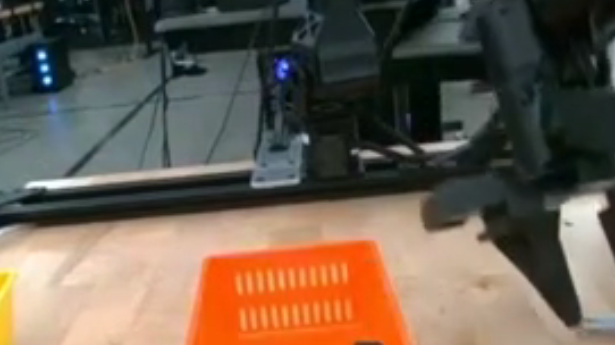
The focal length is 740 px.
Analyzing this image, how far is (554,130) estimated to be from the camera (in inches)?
16.34

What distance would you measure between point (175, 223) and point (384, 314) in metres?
0.354

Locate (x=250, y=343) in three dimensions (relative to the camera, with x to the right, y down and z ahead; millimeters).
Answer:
(-37, 112, 472)

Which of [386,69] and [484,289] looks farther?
[386,69]

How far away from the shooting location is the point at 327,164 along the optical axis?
2.477 ft

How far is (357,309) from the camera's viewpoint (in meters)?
0.475

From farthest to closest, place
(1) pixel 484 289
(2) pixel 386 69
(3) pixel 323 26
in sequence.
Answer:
(2) pixel 386 69 > (3) pixel 323 26 > (1) pixel 484 289

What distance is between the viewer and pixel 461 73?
1.211 metres

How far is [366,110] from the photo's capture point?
2.524ft

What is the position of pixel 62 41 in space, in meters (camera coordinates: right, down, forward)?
(-1.639, -0.864, 4.933)

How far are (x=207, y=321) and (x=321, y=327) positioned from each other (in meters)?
0.083

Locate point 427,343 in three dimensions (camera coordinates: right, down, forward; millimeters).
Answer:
(75, 108, 458)

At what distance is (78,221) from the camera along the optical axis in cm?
75.0

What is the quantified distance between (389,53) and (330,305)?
769 mm

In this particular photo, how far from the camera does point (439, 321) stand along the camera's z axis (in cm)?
48.6

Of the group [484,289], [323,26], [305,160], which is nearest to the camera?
[484,289]

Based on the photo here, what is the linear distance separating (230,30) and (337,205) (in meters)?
0.640

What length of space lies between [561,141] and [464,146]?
0.349 metres

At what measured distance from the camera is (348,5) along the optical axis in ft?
2.250

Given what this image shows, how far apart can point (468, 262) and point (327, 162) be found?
0.742ft

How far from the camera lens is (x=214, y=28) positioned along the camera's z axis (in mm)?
1284

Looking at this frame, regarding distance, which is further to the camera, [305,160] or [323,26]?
[305,160]
